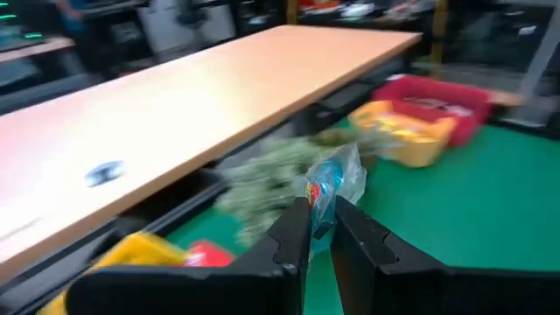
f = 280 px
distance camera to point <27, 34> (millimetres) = 2566
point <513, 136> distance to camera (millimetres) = 515
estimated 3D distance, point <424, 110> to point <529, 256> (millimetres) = 276
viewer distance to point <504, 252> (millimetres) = 337
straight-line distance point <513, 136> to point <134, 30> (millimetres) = 3779
